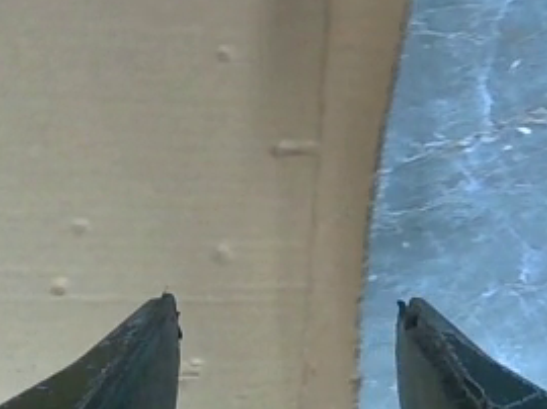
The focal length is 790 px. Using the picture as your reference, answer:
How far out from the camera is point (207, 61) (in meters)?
0.21

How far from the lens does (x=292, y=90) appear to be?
0.696ft

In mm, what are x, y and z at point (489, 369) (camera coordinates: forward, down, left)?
(104, 22, -29)

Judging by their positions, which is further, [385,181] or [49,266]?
[385,181]

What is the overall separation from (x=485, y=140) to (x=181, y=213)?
0.10 meters

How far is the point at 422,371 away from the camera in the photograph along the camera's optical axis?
11.9 centimetres

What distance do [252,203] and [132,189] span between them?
0.03 m

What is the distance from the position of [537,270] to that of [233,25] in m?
0.13

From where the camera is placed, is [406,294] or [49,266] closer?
[49,266]

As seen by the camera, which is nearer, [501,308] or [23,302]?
[23,302]

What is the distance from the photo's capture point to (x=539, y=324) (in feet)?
0.91

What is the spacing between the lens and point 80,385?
0.330 ft

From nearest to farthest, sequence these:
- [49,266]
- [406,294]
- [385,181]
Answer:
[49,266], [385,181], [406,294]

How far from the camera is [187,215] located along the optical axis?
210mm

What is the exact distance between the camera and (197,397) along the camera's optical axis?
0.21 m

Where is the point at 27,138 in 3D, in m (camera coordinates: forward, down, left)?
(0.204, -0.017, 0.063)

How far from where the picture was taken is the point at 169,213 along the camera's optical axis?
0.688 ft

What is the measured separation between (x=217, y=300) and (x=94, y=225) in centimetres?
3.8

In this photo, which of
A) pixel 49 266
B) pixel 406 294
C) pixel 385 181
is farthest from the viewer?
pixel 406 294

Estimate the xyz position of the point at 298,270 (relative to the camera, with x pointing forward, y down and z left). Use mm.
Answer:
(211, 18, -7)

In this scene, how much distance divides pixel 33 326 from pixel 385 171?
11.0 centimetres

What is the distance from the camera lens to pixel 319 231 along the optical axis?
0.21 meters

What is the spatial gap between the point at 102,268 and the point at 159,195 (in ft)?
0.08
